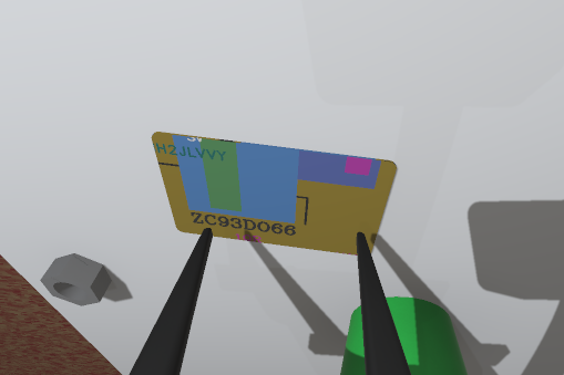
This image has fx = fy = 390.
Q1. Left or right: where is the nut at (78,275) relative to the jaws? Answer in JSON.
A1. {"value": "left"}

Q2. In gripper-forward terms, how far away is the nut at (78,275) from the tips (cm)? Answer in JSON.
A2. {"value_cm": 0.9}

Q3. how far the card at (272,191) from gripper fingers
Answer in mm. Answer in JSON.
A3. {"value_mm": 17}

